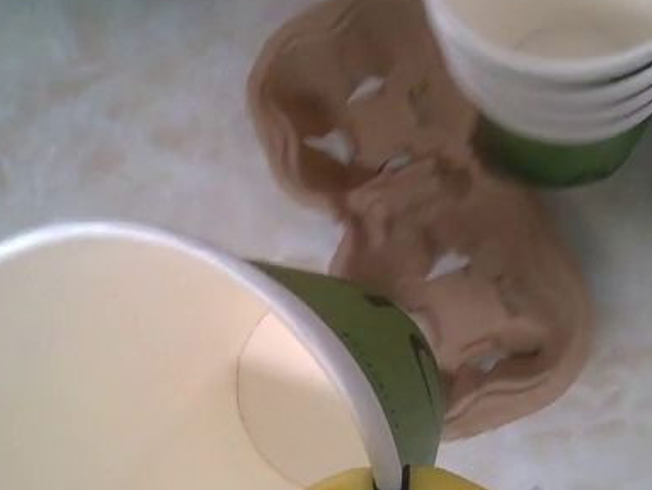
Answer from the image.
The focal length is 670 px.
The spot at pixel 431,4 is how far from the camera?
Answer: From the lens, the spot at pixel 431,4 is about 7.4 in away.
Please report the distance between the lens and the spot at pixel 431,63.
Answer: From the lens, the spot at pixel 431,63 is about 12.5 in away.
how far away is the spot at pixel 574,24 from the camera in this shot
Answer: The distance from the camera to the spot at pixel 574,24 is 10.5 in.
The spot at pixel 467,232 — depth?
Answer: The range from the camera to the spot at pixel 467,232 is 12.3 in.
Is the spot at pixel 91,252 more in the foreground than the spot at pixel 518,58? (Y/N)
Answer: Y
